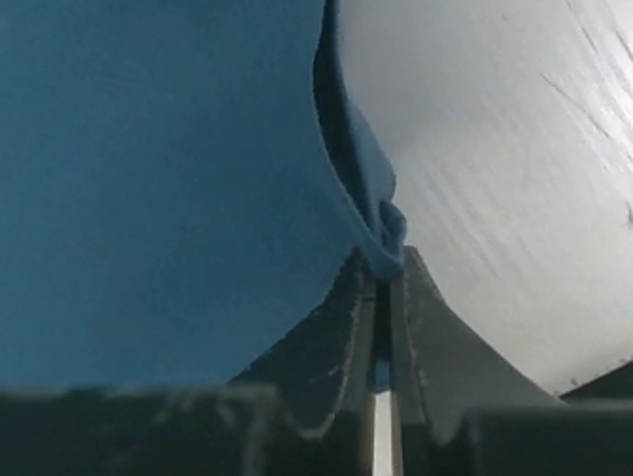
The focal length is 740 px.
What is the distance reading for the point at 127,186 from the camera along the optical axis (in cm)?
21.4

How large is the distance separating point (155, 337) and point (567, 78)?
5.65 inches

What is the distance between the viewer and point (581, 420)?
1.34 inches

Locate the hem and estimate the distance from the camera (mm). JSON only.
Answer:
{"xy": [354, 186], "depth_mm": 197}

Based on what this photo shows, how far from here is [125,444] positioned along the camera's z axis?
0.035 meters

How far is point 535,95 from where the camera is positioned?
18.8 centimetres

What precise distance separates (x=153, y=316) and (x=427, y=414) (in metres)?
0.174

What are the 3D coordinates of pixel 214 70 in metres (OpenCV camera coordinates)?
(-0.026, -0.044, 0.193)

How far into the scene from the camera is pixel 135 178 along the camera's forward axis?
212mm

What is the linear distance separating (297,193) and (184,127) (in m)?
0.035

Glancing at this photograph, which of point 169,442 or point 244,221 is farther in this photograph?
point 244,221

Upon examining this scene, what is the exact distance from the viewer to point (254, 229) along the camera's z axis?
0.688 ft

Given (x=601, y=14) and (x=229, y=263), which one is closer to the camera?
(x=601, y=14)

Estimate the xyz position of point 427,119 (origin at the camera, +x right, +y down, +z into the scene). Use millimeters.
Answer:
(30, -32, 197)

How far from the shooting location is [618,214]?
0.647 ft

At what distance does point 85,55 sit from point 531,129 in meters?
0.120

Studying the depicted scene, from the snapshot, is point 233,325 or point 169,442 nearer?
point 169,442

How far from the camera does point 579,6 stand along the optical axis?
17.6 cm
